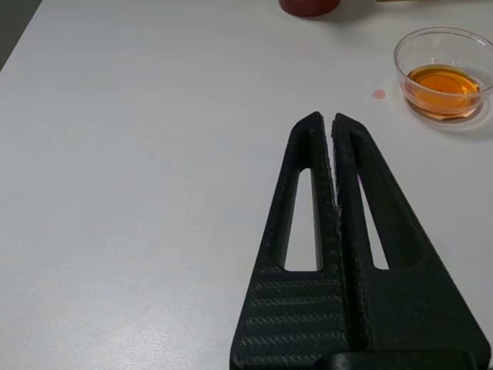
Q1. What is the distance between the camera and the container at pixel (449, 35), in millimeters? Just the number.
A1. 419

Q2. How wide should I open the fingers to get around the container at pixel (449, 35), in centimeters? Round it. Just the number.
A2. 9

